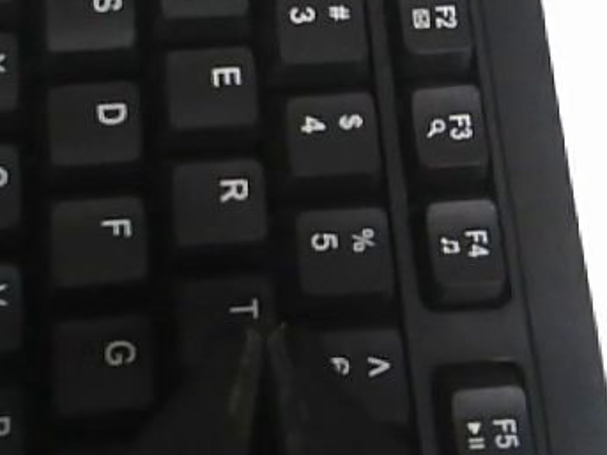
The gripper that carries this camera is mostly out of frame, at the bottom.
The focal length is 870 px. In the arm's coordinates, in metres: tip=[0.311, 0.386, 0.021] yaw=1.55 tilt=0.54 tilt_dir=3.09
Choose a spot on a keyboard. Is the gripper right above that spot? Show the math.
Keyboard: pixel (82, 89)
Where the gripper would land: (259, 429)
Offset right in the image: about -0.029 m
Offset up in the image: about 0.052 m
Image right, in the arm's axes = (cos(yaw), sin(yaw)) = (cos(1.55), sin(1.55)) = (0.021, 1.000)
Image up, in the arm's axes = (-sin(yaw), cos(yaw)) = (-1.000, 0.021)
Move = offset right * image right + offset up * image up = -0.029 * (0.021, 1.000) + 0.052 * (-1.000, 0.021) = (-0.053, -0.028) m
Target = tip + move = (0.311, 0.386) + (-0.053, -0.028) = (0.258, 0.358) m
Distance to move = sqrt((-0.053)^2 + (-0.028)^2) = 0.060 m
Lined up (within 0.02 m)? 0.060 >= 0.02, so no
